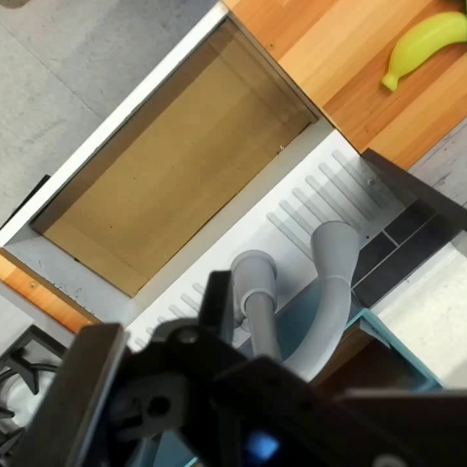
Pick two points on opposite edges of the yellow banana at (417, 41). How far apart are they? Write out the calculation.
Physical size ≈ 3.1 cm
Opposite edges: (409, 29), (429, 58)
Size in the image = √((429 - 409)² + (58 - 29)²) = 35 px
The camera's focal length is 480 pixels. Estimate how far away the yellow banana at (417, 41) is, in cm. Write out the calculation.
Depth = focal length · physical size / size in the image = 480 · 3.1 / 35 = 42.5 cm
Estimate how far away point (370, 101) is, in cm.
46.2
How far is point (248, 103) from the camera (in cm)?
54.5
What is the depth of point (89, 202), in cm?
55.5
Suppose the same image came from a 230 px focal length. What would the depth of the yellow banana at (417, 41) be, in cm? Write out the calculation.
Depth = focal length · physical size / size in the image = 230 · 3.1 / 35 = 20.4 cm
